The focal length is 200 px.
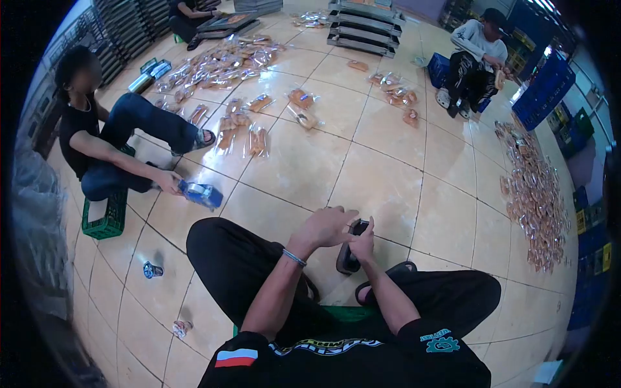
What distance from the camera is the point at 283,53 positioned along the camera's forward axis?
1.26 m

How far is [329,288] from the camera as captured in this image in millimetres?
679

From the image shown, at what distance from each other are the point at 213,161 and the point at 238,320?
75.2 centimetres

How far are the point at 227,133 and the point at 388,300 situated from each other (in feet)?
3.16

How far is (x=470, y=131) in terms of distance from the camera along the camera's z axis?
43.11 inches

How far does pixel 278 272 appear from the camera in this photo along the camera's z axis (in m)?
0.32

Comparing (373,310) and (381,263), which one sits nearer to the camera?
(373,310)

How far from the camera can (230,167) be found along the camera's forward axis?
2.801 ft

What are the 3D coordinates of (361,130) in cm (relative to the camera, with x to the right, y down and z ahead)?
(23.1, -31.3, 97.0)

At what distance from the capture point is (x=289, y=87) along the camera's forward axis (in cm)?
107.6

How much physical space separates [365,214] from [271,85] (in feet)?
3.00

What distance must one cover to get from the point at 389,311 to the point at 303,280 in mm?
296

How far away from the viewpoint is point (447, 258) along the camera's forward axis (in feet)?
2.49

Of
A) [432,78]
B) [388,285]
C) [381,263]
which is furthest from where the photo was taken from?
[432,78]

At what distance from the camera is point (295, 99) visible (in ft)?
3.27

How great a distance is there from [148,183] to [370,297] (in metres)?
1.06

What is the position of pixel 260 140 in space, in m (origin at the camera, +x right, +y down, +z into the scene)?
(-0.261, -0.236, 0.886)

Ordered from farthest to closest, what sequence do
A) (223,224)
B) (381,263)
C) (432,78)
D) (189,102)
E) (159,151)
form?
(432,78), (189,102), (159,151), (381,263), (223,224)

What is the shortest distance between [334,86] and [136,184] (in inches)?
48.76

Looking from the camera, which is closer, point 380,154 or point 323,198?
point 323,198

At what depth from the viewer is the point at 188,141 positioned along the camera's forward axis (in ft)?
2.71

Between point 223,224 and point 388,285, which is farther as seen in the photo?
point 388,285

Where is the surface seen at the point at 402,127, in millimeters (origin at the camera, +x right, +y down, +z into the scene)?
(485, -361, 1009)
